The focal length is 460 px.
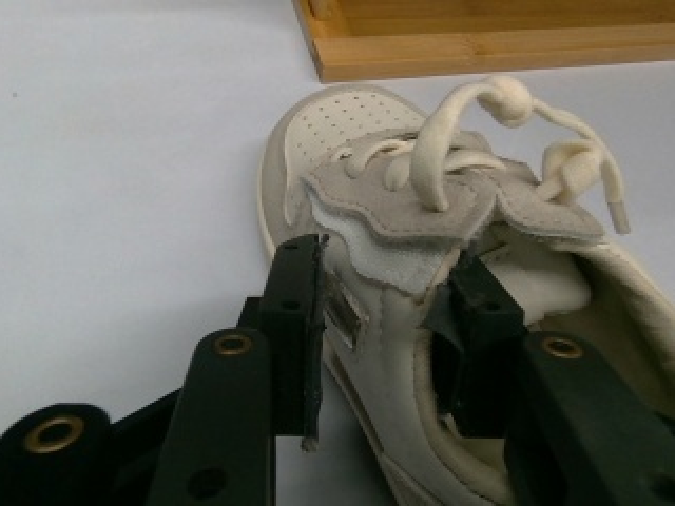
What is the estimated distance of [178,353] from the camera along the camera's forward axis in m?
0.140

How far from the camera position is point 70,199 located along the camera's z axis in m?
0.164

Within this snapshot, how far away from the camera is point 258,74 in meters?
0.211

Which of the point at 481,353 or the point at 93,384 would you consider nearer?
the point at 481,353

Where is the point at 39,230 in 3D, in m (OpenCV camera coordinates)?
(-0.103, -0.008, 0.156)

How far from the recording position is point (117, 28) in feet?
0.711

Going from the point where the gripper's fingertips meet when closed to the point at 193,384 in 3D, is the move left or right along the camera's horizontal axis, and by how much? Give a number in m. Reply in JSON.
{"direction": "left", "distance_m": 0.029}

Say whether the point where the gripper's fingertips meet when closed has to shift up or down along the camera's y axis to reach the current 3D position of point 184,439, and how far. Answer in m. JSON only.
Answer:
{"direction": "down", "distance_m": 0.020}

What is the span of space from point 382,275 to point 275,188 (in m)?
0.082

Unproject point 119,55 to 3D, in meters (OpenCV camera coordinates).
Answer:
(-0.100, -0.090, 0.207)

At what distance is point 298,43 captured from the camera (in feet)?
0.742

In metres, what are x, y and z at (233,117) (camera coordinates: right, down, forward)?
(-0.045, -0.058, 0.195)

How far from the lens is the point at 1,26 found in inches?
8.17

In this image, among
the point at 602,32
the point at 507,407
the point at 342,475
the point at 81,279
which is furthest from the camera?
the point at 602,32

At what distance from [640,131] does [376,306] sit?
0.670 feet

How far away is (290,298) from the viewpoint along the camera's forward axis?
81 mm

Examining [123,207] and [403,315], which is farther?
[123,207]

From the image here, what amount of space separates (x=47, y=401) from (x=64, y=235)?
57 mm

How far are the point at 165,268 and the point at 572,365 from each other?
0.128m

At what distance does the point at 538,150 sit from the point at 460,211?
0.449 feet

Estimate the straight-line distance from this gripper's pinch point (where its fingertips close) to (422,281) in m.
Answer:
0.025

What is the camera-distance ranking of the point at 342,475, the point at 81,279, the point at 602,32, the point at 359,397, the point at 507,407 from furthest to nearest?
the point at 602,32
the point at 81,279
the point at 342,475
the point at 359,397
the point at 507,407

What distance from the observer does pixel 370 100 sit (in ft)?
0.563

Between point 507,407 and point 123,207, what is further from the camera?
point 123,207

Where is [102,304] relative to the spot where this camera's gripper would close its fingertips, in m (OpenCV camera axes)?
(-0.084, 0.014, 0.033)

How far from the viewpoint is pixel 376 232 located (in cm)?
9.3

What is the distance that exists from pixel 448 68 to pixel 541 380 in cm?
19.4
